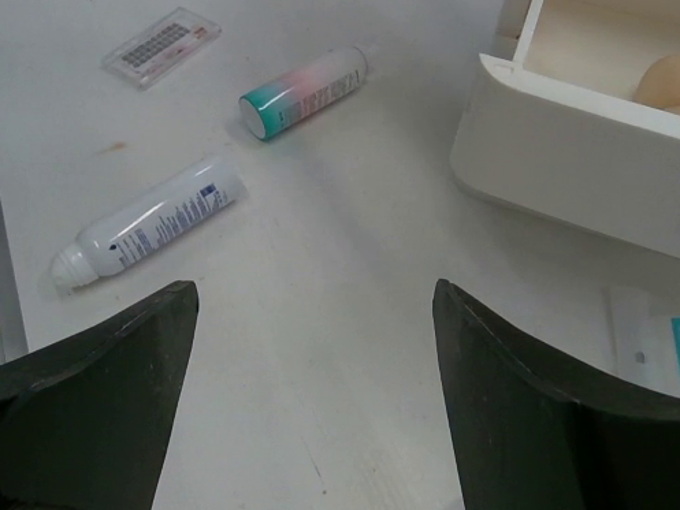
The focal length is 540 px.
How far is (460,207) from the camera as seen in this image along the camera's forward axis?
1.541 ft

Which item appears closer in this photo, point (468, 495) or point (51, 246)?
point (468, 495)

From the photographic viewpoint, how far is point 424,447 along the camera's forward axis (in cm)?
36.2

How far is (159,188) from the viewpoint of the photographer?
424mm

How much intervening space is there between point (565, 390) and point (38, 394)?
74 millimetres

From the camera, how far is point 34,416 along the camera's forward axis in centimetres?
7.1

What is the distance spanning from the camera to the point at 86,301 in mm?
413

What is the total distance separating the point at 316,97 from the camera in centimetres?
50.2

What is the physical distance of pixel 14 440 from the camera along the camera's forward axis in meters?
0.067

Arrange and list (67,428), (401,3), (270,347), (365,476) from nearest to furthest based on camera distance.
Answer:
1. (67,428)
2. (365,476)
3. (270,347)
4. (401,3)

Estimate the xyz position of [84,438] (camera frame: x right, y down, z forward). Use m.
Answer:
(-0.041, 0.029, 0.085)

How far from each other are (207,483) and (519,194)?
10.32 inches

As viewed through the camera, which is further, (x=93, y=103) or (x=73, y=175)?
(x=93, y=103)

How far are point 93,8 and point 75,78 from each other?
0.124 metres

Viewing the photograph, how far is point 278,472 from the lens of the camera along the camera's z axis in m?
0.352

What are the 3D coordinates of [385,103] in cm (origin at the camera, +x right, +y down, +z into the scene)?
(4.5, -15.4, 53.7)

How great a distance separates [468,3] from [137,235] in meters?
0.479

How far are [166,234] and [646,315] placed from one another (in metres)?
0.368

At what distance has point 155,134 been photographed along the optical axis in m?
0.507

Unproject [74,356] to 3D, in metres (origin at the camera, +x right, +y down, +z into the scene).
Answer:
(-0.045, 0.017, 0.091)

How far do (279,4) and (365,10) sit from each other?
102 millimetres

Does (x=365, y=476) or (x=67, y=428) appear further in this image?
(x=365, y=476)

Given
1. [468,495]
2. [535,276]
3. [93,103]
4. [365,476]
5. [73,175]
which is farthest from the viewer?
[93,103]
